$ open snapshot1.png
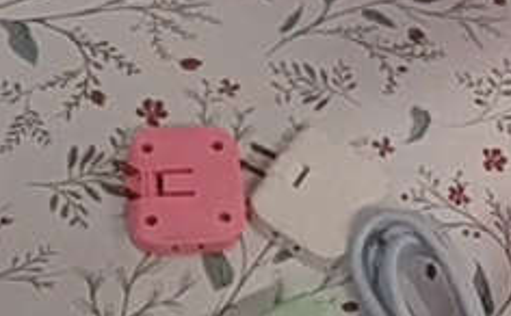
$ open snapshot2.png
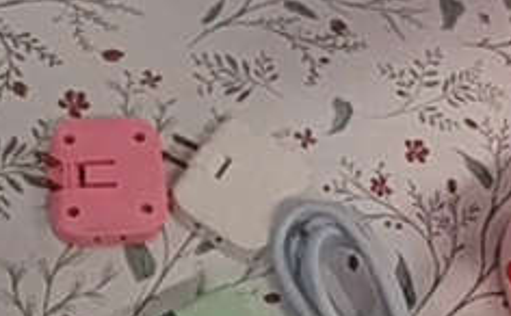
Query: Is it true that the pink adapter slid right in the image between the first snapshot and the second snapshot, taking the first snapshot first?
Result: No.
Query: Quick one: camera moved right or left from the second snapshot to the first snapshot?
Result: Left.
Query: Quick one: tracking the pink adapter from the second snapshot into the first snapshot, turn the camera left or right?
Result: Right.
